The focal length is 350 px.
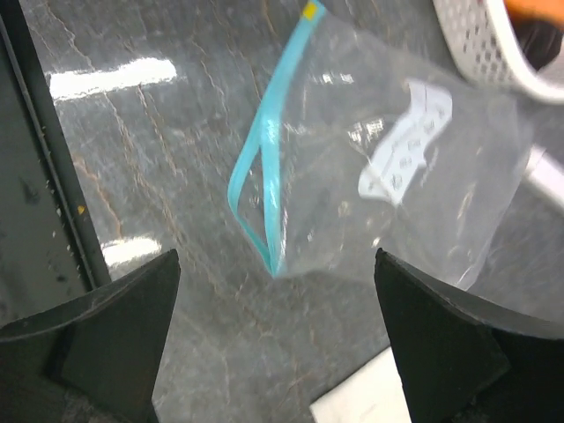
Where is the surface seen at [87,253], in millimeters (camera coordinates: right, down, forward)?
(-162, 34, 287)

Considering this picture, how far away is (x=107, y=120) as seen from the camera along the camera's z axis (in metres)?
0.273

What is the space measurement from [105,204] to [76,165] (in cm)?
3.8

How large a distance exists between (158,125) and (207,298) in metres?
0.160

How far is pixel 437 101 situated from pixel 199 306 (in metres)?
0.266

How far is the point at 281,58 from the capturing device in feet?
0.956

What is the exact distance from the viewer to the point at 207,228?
0.309 metres

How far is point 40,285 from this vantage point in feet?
0.915

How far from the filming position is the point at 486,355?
0.227 feet

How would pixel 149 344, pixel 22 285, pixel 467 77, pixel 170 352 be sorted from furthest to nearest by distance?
1. pixel 467 77
2. pixel 170 352
3. pixel 22 285
4. pixel 149 344

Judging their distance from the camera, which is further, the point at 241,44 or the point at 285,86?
the point at 241,44

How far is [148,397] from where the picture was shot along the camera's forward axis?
11.5 cm

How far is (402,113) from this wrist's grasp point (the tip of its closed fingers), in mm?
168

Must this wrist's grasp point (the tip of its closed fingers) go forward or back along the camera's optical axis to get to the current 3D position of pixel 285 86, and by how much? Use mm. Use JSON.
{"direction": "forward", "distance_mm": 104}

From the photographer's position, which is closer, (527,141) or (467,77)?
(467,77)

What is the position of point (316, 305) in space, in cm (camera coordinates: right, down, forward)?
(3.7, 9.5, 35.3)

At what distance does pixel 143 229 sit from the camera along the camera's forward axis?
294 mm

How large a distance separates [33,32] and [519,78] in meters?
0.370

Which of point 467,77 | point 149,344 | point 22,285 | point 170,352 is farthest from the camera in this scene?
point 467,77

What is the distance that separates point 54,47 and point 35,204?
12.0cm

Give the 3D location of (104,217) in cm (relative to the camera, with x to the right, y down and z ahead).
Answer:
(-14.6, 0.4, 28.5)

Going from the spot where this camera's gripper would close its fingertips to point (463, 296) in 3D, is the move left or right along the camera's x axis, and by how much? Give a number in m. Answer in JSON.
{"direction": "right", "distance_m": 0.053}

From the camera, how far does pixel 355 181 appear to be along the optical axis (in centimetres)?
29.5

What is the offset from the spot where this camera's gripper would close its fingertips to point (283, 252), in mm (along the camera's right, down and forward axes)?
(4, 11, 122)

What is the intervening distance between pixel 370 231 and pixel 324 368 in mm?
157

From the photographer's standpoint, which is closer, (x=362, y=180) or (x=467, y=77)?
(x=362, y=180)

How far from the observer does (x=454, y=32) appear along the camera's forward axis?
0.312m
